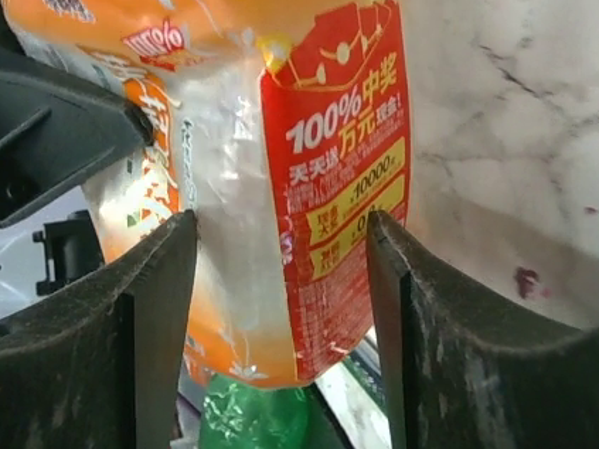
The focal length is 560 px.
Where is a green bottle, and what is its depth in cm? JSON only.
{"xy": [254, 428], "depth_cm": 30.0}
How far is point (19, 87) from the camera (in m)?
0.165
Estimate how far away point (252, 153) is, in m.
0.120
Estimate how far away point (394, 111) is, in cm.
13.8
